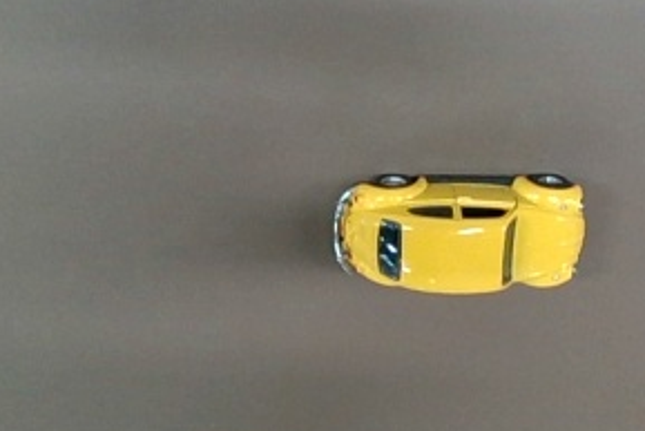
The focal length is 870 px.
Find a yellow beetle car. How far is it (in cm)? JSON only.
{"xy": [460, 233], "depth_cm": 35.5}
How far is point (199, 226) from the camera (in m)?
0.382
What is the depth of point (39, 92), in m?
0.357
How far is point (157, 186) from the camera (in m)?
0.374
